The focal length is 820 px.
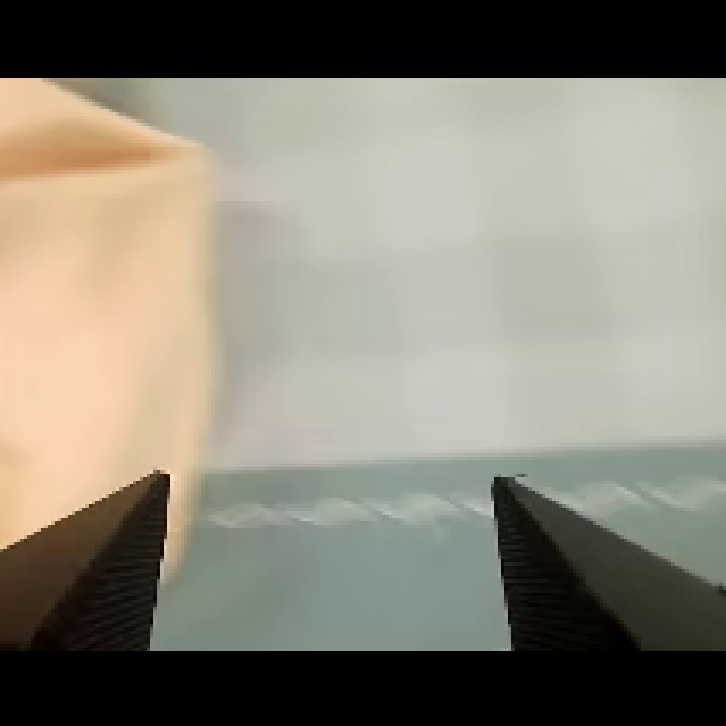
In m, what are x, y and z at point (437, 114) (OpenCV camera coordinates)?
(0.029, -0.096, 0.317)

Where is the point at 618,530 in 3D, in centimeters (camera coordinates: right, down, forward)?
(9.7, 6.4, 31.3)

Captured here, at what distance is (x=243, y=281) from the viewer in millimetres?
332

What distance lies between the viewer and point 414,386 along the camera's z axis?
1.058 feet

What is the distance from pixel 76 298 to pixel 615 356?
0.215 meters

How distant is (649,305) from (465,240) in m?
0.073

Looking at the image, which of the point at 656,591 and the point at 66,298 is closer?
the point at 656,591

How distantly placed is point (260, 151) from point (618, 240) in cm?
14.3

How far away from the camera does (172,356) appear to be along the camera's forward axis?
331 millimetres

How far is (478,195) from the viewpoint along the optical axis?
0.314 meters

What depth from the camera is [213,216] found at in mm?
334

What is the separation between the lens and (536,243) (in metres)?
0.314

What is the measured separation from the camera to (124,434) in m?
0.334

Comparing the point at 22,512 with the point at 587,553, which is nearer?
the point at 587,553

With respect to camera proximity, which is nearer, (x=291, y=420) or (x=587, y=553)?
(x=587, y=553)

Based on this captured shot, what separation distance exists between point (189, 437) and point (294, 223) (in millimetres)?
97

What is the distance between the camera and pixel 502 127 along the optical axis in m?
0.312

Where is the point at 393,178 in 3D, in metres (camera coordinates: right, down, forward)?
(0.012, -0.072, 0.321)

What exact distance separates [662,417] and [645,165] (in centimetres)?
9.4

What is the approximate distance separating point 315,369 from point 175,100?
0.124 m

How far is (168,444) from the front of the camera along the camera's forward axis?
13.08 inches
